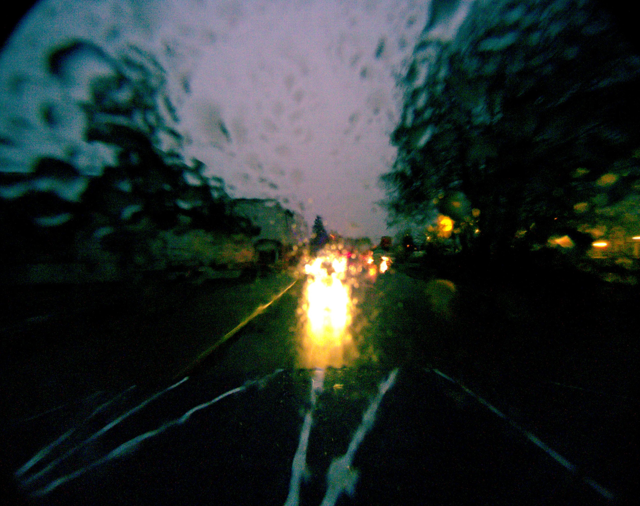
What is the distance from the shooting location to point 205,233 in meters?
15.1

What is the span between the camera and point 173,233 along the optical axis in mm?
14778

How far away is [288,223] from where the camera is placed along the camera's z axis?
3751cm

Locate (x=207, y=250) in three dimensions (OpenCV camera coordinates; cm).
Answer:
(-766, -34, 1516)

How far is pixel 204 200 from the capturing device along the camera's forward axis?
52.5ft

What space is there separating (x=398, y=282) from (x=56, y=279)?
1741 cm

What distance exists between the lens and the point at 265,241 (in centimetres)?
3173

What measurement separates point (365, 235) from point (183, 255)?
1046 inches

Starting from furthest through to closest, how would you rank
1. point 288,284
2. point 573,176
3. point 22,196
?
point 22,196 → point 288,284 → point 573,176

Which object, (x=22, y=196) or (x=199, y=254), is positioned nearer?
(x=199, y=254)

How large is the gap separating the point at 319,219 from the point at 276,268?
5681 centimetres

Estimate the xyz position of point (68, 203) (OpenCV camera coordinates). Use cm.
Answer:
(-1851, -380, 1647)

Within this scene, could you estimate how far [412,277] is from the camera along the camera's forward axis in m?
15.3

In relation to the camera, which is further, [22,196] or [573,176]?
[22,196]

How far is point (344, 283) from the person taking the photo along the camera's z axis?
12.9m

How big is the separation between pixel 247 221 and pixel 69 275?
513 inches

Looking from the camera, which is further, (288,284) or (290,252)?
(290,252)

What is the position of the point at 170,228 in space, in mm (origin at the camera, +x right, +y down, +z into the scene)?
(-9795, -1777, 14658)

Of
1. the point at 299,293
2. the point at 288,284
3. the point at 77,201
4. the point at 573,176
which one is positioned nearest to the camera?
the point at 573,176

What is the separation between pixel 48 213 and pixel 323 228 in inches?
2495

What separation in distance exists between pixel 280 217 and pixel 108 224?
67.3 ft

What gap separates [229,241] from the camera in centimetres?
1826

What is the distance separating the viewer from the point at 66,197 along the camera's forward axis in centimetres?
1684
